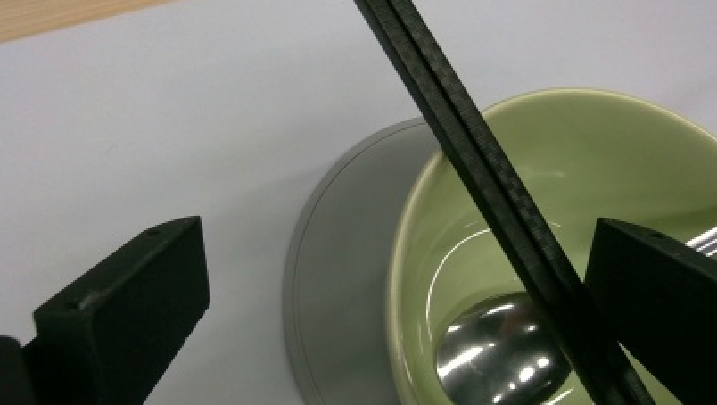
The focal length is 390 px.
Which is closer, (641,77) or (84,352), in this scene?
(84,352)

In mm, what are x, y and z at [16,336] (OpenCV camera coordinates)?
(-116, 45, 131)

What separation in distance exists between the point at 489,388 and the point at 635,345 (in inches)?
2.00

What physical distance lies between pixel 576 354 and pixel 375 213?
92 mm

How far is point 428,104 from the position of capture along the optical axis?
87 mm

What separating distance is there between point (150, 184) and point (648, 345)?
0.536 ft

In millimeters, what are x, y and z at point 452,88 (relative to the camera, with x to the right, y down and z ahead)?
(19, -24, 80)

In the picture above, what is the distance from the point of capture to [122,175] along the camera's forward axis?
0.501 feet

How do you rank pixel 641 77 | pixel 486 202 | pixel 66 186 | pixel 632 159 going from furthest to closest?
pixel 641 77
pixel 66 186
pixel 632 159
pixel 486 202

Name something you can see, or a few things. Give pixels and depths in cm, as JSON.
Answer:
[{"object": "metal spoon", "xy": [500, 359], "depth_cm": 11.9}, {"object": "grey round coaster", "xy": [339, 284], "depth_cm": 14.7}, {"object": "thin black rod", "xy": [482, 177], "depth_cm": 7.8}]

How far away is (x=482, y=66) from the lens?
195 millimetres

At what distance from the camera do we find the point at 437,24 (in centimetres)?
19.9

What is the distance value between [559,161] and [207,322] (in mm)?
136

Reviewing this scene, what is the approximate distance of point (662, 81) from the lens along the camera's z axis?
20.9cm

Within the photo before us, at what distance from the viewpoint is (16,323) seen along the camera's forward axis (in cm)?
13.2

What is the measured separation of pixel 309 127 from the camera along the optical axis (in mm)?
171

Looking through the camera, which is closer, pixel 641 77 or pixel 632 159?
pixel 632 159

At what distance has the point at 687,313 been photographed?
0.07 metres
